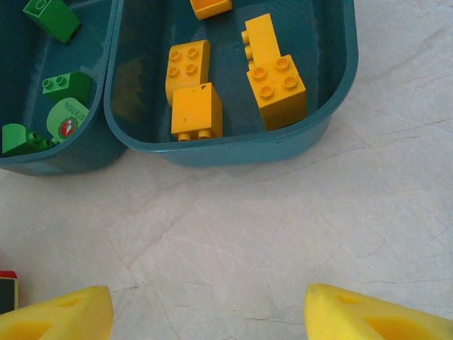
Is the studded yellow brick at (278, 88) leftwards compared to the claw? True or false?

false

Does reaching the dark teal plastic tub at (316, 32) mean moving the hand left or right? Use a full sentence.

With the gripper as reference, the dark teal plastic tub at (316, 32) sits to the right.

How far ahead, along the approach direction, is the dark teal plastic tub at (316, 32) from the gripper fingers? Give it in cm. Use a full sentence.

The approach-axis offset between the TCP and the dark teal plastic tub at (316, 32) is 21.0cm.

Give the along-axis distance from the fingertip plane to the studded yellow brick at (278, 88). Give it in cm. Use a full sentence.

The remaining forward travel before the fingers are even with the studded yellow brick at (278, 88) is 14.2cm.

